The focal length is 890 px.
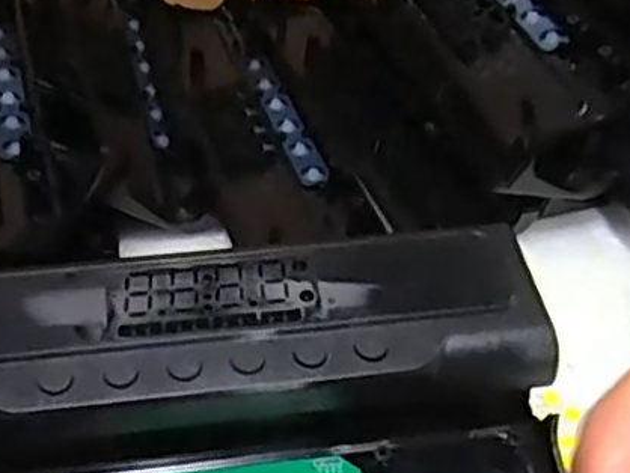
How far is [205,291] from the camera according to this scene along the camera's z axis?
1.062 ft

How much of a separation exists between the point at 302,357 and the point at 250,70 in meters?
0.265

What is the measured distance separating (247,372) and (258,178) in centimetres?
17.4

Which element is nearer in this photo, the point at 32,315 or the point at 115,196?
the point at 32,315

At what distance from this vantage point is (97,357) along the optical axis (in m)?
0.302

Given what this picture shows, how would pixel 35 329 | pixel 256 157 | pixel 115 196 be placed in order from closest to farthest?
pixel 35 329, pixel 115 196, pixel 256 157

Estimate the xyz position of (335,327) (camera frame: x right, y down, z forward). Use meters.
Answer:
(0.007, 0.033, 0.318)

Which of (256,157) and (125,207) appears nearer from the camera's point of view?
(125,207)

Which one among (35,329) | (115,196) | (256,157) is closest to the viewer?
(35,329)

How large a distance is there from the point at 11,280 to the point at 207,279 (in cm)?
7.2

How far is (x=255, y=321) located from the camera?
31.8cm

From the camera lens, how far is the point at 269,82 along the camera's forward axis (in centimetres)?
52.5

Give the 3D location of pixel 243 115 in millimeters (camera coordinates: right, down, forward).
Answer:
(-40, -67, 495)

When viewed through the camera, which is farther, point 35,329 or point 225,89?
point 225,89

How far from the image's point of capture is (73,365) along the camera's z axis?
30.0 centimetres

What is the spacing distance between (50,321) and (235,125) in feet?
0.677

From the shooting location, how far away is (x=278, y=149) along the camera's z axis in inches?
18.81

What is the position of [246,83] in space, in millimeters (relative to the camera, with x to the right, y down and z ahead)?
(-40, -88, 520)

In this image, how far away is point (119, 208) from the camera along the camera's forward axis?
0.399m

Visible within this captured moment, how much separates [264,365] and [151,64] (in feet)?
0.887

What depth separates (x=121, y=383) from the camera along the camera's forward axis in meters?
0.296

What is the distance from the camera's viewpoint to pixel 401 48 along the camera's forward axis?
19.98 inches

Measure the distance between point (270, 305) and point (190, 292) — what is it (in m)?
0.029
